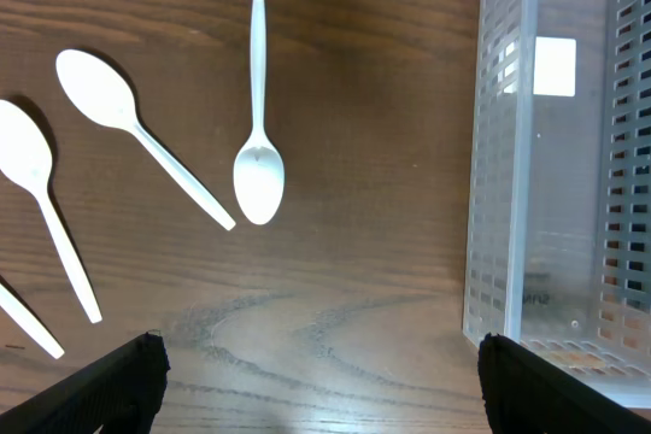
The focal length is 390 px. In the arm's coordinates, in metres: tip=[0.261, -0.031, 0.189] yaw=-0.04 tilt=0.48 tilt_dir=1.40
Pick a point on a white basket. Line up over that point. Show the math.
White basket: pixel (585, 267)
Going straight down, the gripper lands at: (298, 267)
Gap right in the image ≈ 0.226 m
Gap up in the image ≈ 0.002 m
Image right, in the arm's axes = (cos(yaw), sin(yaw)) = (cos(-0.04), sin(-0.04)) = (0.999, -0.040)
Image up, in the arm's axes = (-sin(yaw), cos(yaw)) = (0.040, 0.999)
Move = gap right × image right + gap up × image up = 0.226 × (0.999, -0.040) + 0.002 × (0.040, 0.999) = (0.226, -0.007) m
Target = tip + move = (0.261, -0.031) + (0.226, -0.007) = (0.487, -0.038) m
Length of the move = √(0.226² + (-0.007)²) = 0.226 m
Lined up to begin with (within 0.02 m)? 0.226 ≥ 0.02, so no
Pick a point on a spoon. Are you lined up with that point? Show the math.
Spoon: pixel (100, 94)
Going straight down, the gripper lands at: (298, 267)
Gap right in the image ≈ -0.146 m
Gap up in the image ≈ 0.126 m
Image right, in the arm's axes = (cos(yaw), sin(yaw)) = (cos(-0.04), sin(-0.04)) = (0.999, -0.040)
Image up, in the arm's axes = (-sin(yaw), cos(yaw)) = (0.040, 0.999)
Move = gap right × image right + gap up × image up = -0.146 × (0.999, -0.040) + 0.126 × (0.040, 0.999) = (-0.141, 0.132) m
Target = tip + move = (0.261, -0.031) + (-0.141, 0.132) = (0.120, 0.101) m
Length of the move = √((-0.141)² + 0.132²) = 0.193 m
Lined up (within 0.02 m)? 0.193 ≥ 0.02, so no
